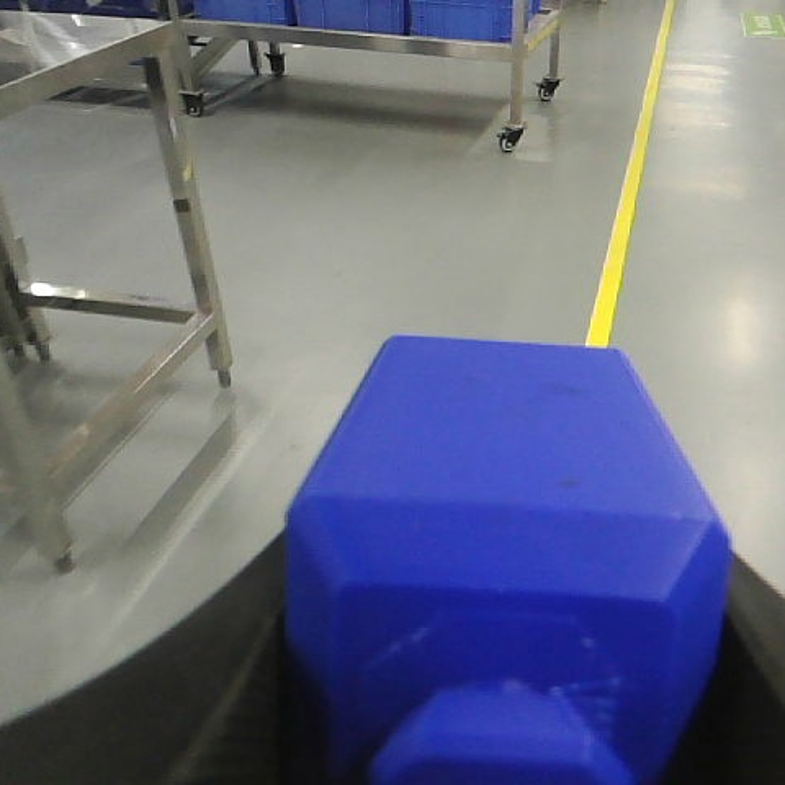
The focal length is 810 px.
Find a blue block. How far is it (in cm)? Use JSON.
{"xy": [504, 524], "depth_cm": 8.8}
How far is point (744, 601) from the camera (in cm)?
9.5
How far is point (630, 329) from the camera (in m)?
2.105
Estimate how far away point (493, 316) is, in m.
2.150
